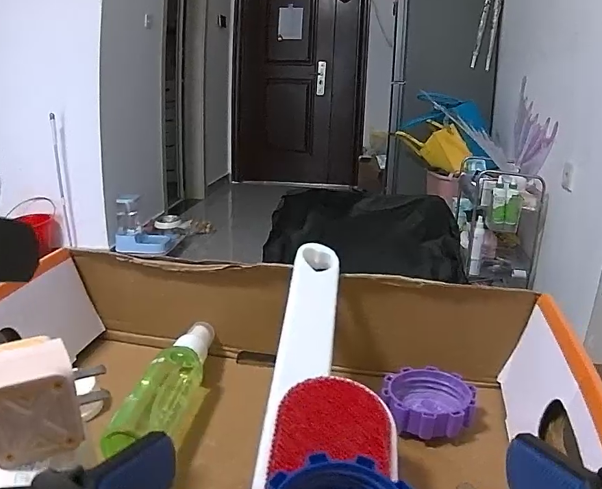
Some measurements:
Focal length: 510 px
### Does the camera see the point at <48, 216> from a shorter distance than the red-faced white brush @ <321, 426>?
no

### Does the camera see the point at <122, 32> from a shorter distance than the point at <350, 278>?
no

### Does the camera see the point at <401, 0> from a shorter distance than the point at <580, 231>?
no

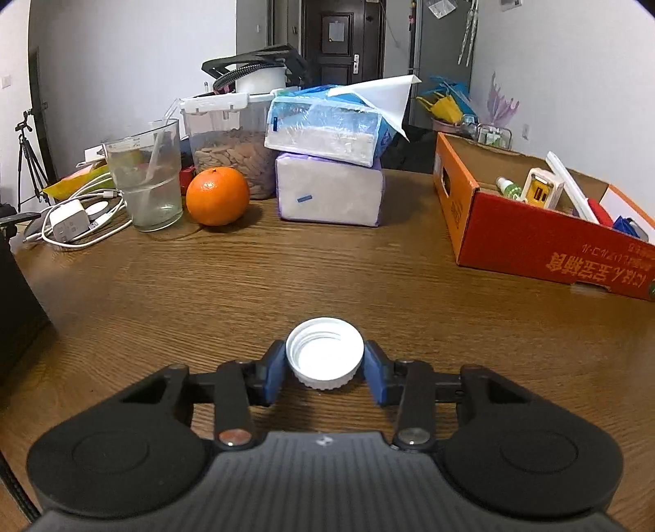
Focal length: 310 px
### Does the camera see the point at <408, 208> from a shorter distance than the wooden worktop @ <287, 287>?
no

### Does the camera see the point at <315, 39> from a shorter distance than the point at <477, 269>?
no

